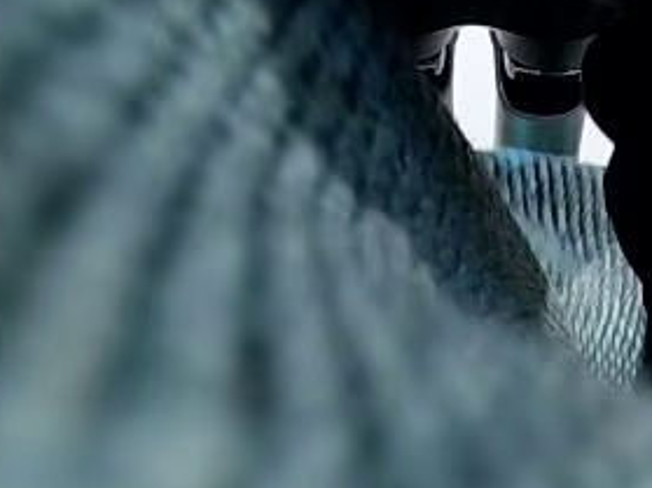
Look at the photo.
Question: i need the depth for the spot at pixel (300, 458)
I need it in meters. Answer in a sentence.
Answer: The spot at pixel (300, 458) has a depth from the camera of 0.063 meters.

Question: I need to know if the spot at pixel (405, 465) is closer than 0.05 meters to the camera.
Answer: no

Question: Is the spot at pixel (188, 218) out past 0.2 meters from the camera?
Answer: no

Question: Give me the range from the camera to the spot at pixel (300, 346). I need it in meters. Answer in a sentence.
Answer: From the lens, the spot at pixel (300, 346) is about 0.069 meters away.

